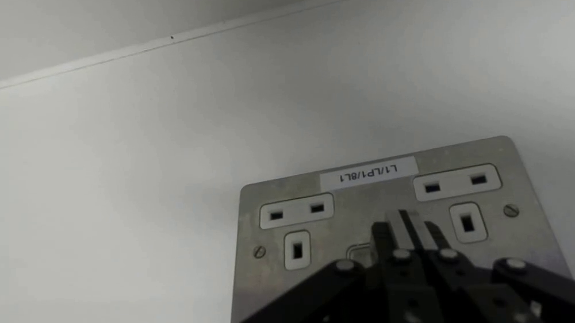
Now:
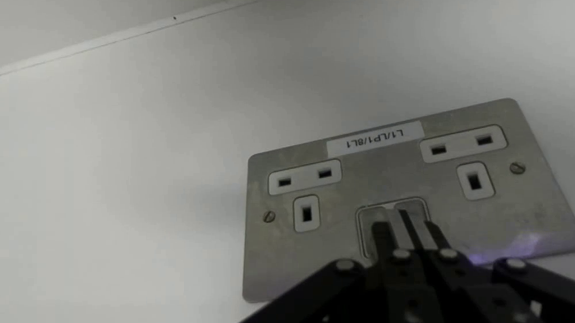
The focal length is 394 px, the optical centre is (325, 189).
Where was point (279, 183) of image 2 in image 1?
[271, 216]
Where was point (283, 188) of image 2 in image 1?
[275, 222]
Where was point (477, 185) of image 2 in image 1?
[470, 227]
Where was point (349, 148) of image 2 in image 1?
[343, 182]
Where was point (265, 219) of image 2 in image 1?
[256, 255]
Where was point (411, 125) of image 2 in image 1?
[405, 160]
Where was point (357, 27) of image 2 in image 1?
[354, 54]
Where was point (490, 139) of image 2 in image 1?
[484, 178]
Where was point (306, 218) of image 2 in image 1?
[296, 255]
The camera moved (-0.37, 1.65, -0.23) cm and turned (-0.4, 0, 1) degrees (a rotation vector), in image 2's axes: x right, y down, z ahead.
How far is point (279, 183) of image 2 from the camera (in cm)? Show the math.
Same point in image 1: (271, 216)
Lens distortion: small
Corrected for the turn = (271, 216) rotated by (0.4, 0, -1) degrees = (271, 214)
Disparity in y = 214 - 183 = 31 px
Pixels from centre = 214 - 189 = 25 px
Depth = (focal length * move down - pixels from centre * move ahead) / disparity = (394 * 1.65 - 25 * (-0.23)) / 31 = (650.1 - (-5.75)) / 31 = 655.85 / 31 = 21.2 cm
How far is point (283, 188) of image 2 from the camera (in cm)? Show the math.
Same point in image 1: (275, 222)
Lens distortion: small
Corrected for the turn = (275, 222) rotated by (0.4, 0, -1) degrees = (276, 220)
Disparity in y = 220 - 188 = 32 px
Pixels from centre = 220 - 189 = 31 px
Depth = (focal length * move down - pixels from centre * move ahead) / disparity = (394 * 1.65 - 31 * (-0.23)) / 32 = (650.1 - (-7.13)) / 32 = 657.23 / 32 = 20.5 cm
